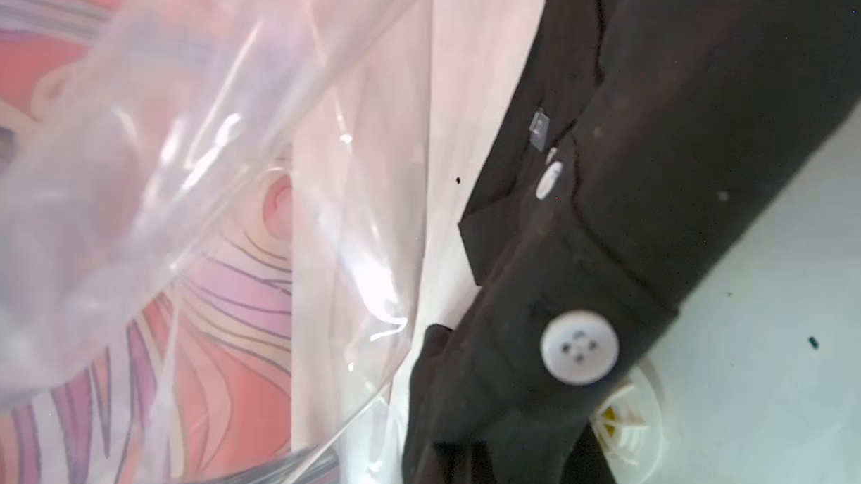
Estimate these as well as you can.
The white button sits 7.0 cm from the camera.
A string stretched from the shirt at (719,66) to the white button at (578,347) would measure 4.0 cm.
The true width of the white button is 1.2 cm.
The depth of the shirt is 5.7 cm.
